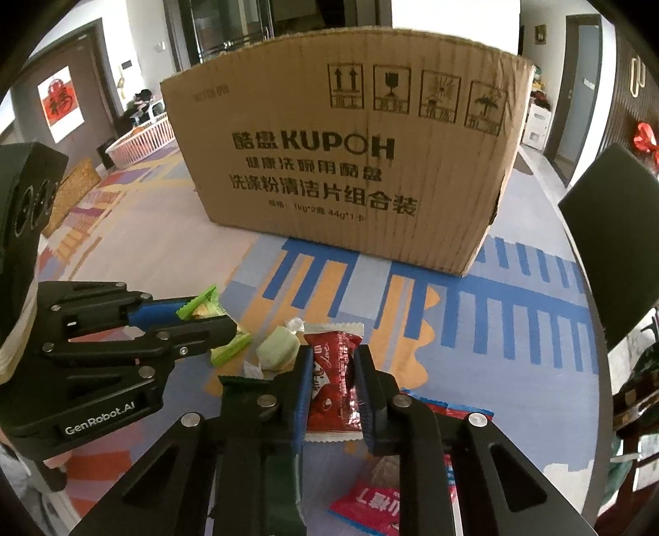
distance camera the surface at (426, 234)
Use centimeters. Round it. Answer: Somewhere near 15 cm.
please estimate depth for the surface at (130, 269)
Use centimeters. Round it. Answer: I'd say 21 cm.
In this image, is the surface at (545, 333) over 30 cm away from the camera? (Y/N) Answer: N.
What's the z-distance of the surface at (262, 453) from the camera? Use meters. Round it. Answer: Depth: 0.06 m.
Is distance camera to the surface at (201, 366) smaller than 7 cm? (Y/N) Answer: N.
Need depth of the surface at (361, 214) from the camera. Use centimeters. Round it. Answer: 15 cm or so.
